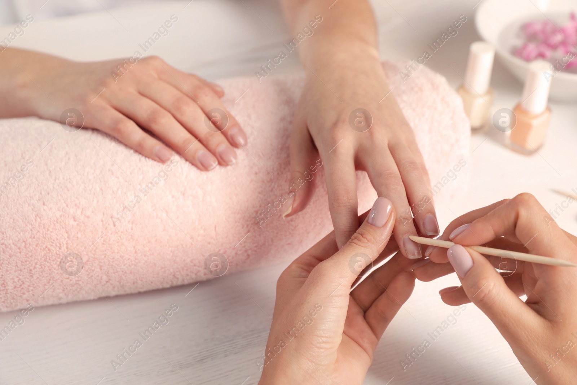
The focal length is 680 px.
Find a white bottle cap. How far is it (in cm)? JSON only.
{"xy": [536, 87], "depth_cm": 47.8}
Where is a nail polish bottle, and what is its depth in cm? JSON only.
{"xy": [532, 110], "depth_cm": 49.2}
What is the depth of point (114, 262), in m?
0.41
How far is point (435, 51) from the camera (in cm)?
59.1
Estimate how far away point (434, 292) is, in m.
0.44
